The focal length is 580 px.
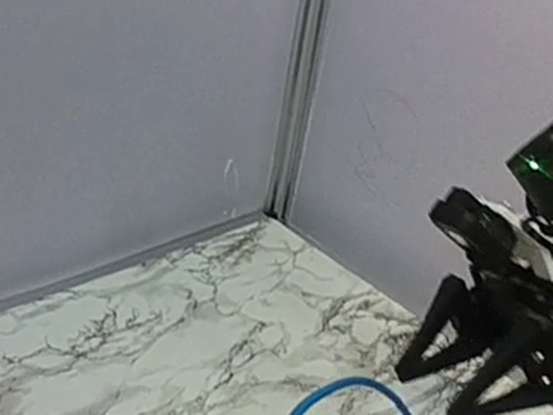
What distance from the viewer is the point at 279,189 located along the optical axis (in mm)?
929

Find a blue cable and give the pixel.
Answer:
(370, 383)

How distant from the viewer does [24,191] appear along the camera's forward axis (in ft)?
2.005

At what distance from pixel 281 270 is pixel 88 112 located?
1.091 feet

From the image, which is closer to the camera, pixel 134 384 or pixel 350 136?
pixel 134 384

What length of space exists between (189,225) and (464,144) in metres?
0.400

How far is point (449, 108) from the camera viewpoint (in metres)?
0.695

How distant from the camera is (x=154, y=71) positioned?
0.668 meters

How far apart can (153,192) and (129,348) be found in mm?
224

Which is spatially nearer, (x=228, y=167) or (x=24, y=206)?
(x=24, y=206)

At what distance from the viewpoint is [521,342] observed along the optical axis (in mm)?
308

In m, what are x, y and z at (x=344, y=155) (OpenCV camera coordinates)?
(0.100, -0.076, 0.839)

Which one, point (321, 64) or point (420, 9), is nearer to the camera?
point (420, 9)

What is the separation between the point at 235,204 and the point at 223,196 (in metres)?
0.033

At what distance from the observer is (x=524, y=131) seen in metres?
0.630

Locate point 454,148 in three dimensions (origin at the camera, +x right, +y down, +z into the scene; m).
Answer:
(0.225, -0.073, 0.704)

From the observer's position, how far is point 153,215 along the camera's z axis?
0.772 m

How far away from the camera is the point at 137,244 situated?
77.4 cm
